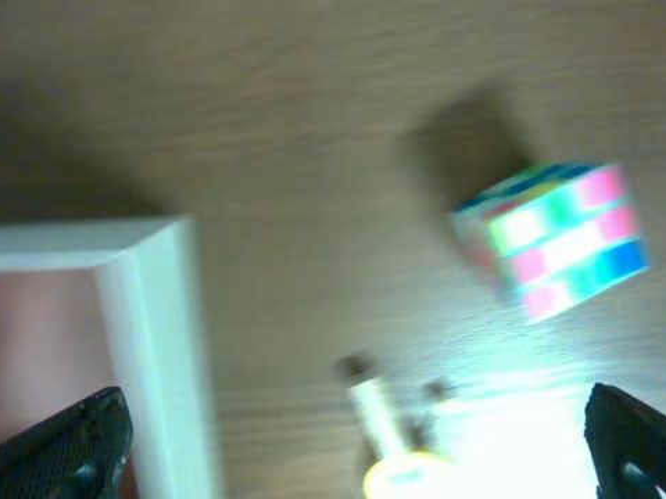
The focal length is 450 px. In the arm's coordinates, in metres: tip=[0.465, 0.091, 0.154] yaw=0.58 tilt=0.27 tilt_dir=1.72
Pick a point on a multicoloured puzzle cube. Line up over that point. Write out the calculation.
Multicoloured puzzle cube: at (547, 228)
Where the gripper would land: (315, 258)
Gap right in the picture ~ 0.102 m
Gap up in the picture ~ 0.024 m
Picture right, in the arm's axes = (cos(yaw), sin(yaw)) = (cos(0.58), sin(0.58)) = (0.836, 0.548)
Picture up, in the arm's axes = (-sin(yaw), cos(yaw)) = (-0.548, 0.836)
Move = gap right * picture right + gap up * picture up = 0.102 * (0.836, 0.548) + 0.024 * (-0.548, 0.836) = (0.072, 0.076) m
Goal = tip + move = (0.465, 0.091) + (0.072, 0.076) = (0.537, 0.167) m
Distance to move = sqrt(0.072**2 + 0.076**2) = 0.105 m
Lined up before moving (within 0.02 m)? 0.105 >= 0.02, so no
